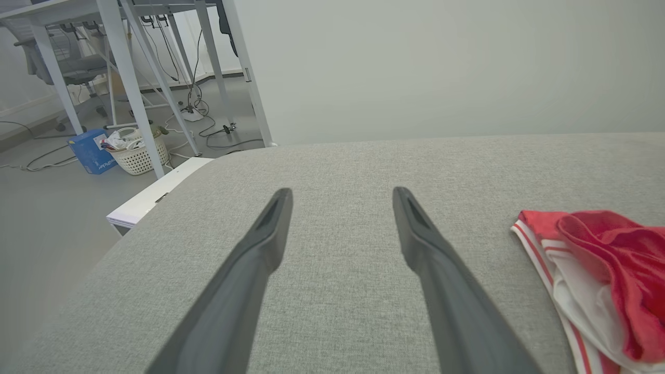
measured depth of the shirt at column 603, row 250	150 millimetres
point column 534, row 57 z-depth	499 millimetres
real distance point column 55, row 132 to the shirt at column 603, row 250	3518 millimetres
farther-by point column 100, row 189 vs point column 519, row 145	904 millimetres
point column 585, row 191 camera range	257 millimetres
